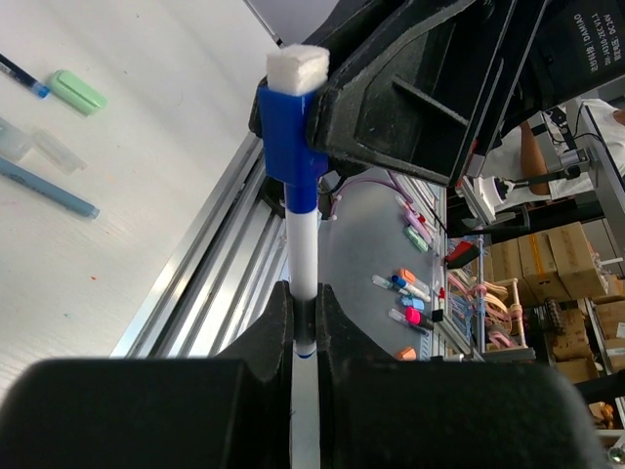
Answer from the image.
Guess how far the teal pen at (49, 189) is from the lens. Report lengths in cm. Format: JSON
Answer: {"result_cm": 31}
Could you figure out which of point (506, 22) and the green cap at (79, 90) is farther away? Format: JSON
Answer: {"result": "green cap at (79, 90)"}
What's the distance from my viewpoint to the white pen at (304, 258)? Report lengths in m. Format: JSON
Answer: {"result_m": 0.12}
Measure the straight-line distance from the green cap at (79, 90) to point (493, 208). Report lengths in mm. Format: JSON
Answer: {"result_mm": 1443}
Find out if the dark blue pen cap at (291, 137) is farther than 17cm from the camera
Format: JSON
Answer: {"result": false}
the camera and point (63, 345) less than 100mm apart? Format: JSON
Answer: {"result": false}
